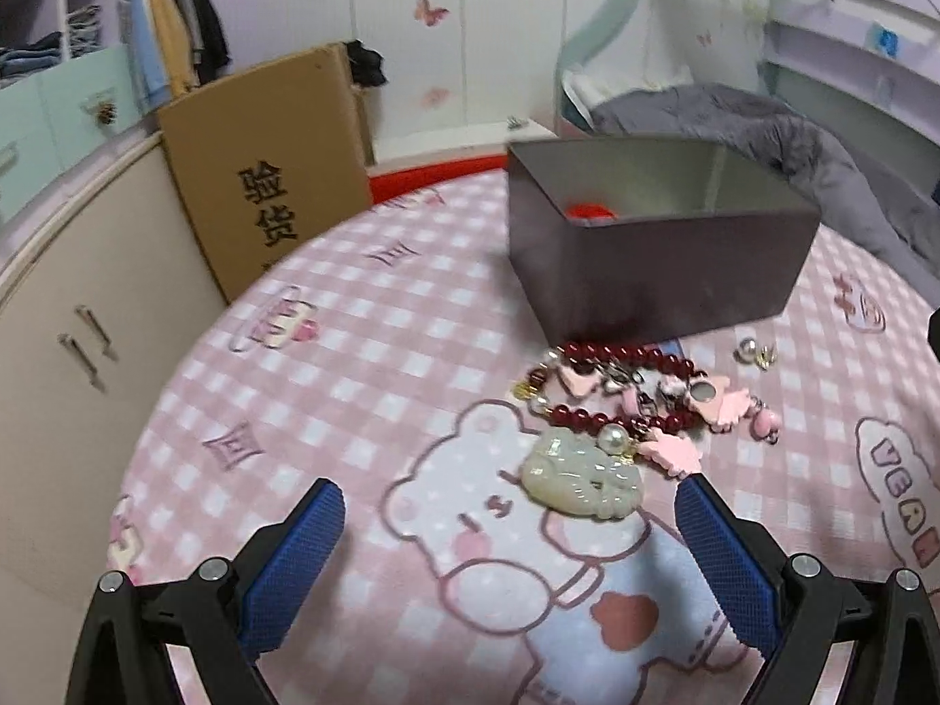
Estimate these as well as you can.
1. is the pale green pendant @ column 580, row 481 thinner than 20 millimetres across
1. No 2. Yes
1
2. What's the camera depth reading for the pale green pendant @ column 580, row 481?
1. 293 millimetres 2. 137 millimetres
2
3. How far would I have to move to get from the pale green pendant @ column 580, row 481 to the grey tin box @ column 664, row 270 in a straight line?
1. 30 millimetres 2. 87 millimetres 3. 51 millimetres 4. 17 millimetres
2
4. please estimate depth for the grey tin box @ column 664, row 270
1. 156 millimetres 2. 280 millimetres
1
5. Depth of the pink checked tablecloth @ column 385, row 379 from the viewer?
1. 177 millimetres 2. 100 millimetres 3. 57 millimetres 4. 32 millimetres
1
